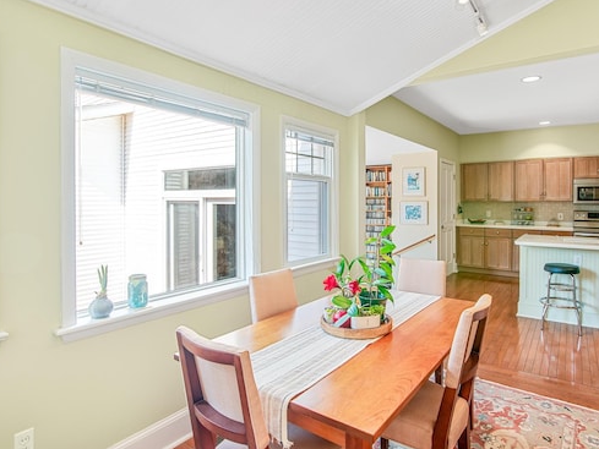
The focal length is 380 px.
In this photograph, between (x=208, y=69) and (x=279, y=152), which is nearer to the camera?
(x=208, y=69)

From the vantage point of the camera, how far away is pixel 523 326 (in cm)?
404

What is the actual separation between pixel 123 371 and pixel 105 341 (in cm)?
19

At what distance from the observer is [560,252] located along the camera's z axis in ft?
13.4

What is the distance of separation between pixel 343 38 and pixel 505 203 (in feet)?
19.0

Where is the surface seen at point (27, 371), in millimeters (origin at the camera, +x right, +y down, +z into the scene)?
(-1164, 632, 1703)

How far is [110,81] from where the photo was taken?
6.58ft

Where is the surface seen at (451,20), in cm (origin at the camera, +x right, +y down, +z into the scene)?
(110, -147, 264)

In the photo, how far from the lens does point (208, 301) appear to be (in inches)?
97.6

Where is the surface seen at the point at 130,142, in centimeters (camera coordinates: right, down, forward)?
(-99, -49, 229)

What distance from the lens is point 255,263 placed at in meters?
2.83

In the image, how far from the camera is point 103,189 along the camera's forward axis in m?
2.14

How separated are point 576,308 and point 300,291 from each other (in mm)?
2884

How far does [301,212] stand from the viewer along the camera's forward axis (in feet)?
11.3

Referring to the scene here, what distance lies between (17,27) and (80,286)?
1204 mm

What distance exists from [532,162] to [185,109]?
6.37 meters

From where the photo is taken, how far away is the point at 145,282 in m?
2.18

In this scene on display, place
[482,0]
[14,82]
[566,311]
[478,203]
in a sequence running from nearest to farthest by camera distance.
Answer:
[14,82]
[482,0]
[566,311]
[478,203]

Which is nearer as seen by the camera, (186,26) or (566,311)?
(186,26)

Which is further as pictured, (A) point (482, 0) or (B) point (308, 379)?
(A) point (482, 0)

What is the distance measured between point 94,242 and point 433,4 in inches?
99.3

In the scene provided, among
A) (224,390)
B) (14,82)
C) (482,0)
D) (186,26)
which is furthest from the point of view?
(482,0)

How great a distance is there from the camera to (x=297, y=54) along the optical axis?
2.61 meters
